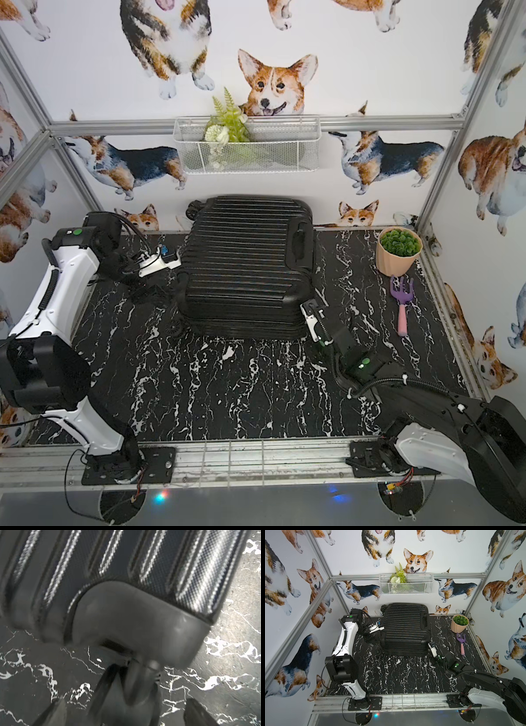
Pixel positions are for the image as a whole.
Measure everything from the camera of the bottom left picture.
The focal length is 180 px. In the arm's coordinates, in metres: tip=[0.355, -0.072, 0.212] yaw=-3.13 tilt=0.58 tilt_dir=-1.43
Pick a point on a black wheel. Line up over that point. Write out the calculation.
Black wheel: at (125, 715)
Spot straight below the gripper: (129, 701)
Error right in the image ≈ -0.002 m
Error up in the image ≈ -0.009 m
Image right, in the arm's axes = (cos(yaw), sin(yaw)) = (cos(-3.13), sin(-3.13)) = (-1.000, -0.012)
Image up, in the arm's axes = (-sin(yaw), cos(yaw)) = (0.012, -1.000)
Move = error right * image right + error up * image up = -0.002 * (-1.000, -0.012) + (-0.009) * (0.012, -1.000) = (0.002, 0.009) m
New position = tip + move = (0.355, -0.072) + (0.002, 0.009) = (0.357, -0.063) m
Distance to move = sqrt(0.002^2 + 0.009^2) = 0.009 m
Lined up before moving (within 0.02 m)? 0.009 < 0.02, so yes
